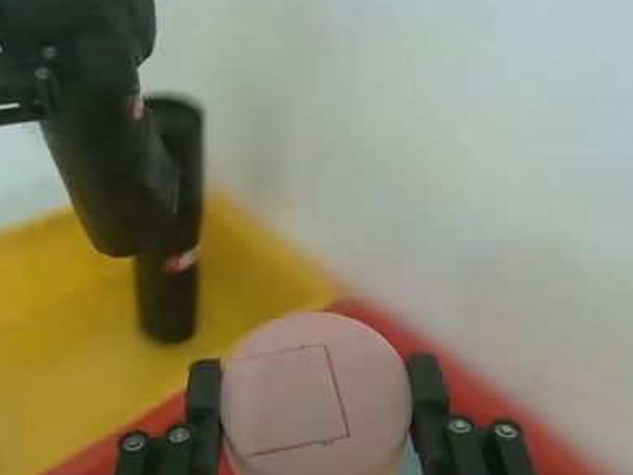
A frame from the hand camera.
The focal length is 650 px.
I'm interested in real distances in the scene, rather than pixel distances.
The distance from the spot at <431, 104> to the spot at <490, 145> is 37 mm.
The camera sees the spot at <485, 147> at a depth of 316 mm.
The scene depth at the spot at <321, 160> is 395 mm.
